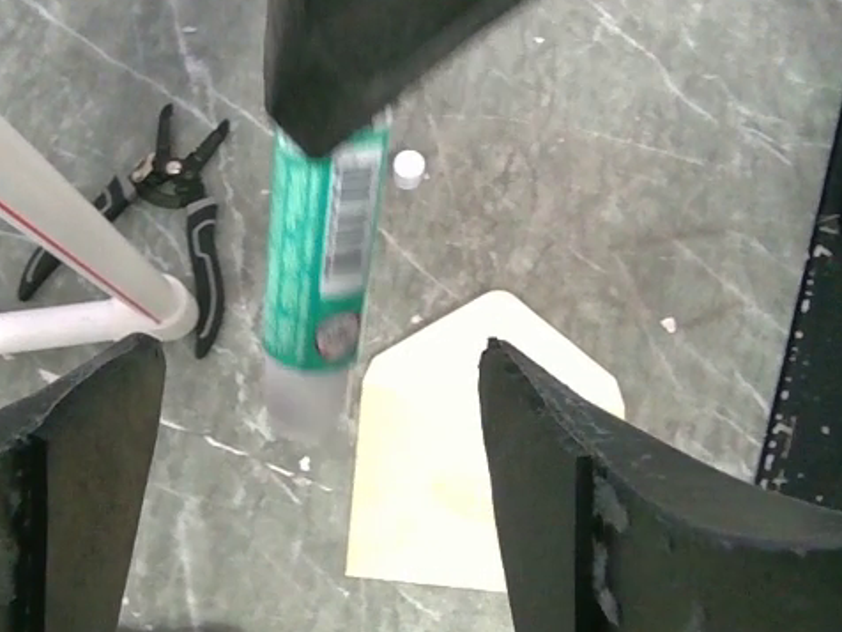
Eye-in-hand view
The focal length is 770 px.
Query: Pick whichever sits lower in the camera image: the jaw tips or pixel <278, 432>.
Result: pixel <278, 432>
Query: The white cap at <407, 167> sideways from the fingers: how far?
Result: right 4.0 cm
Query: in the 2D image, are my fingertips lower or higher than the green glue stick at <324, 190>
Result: lower
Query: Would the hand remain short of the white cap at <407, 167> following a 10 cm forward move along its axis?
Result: yes
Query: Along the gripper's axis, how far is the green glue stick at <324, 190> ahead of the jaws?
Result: about 0.5 cm
